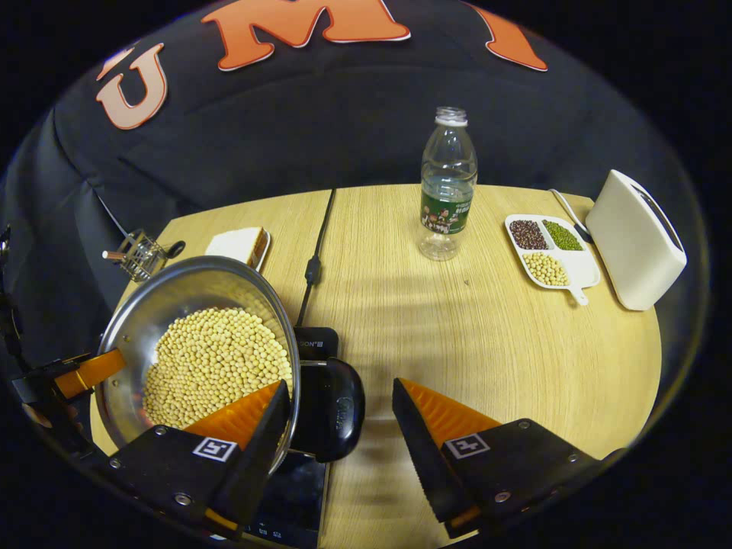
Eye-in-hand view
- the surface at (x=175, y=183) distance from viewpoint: 55 cm
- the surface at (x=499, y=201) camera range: 46 cm
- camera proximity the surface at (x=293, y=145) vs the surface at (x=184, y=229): The surface at (x=293, y=145)
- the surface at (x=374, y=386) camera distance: 26 cm
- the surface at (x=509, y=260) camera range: 35 cm
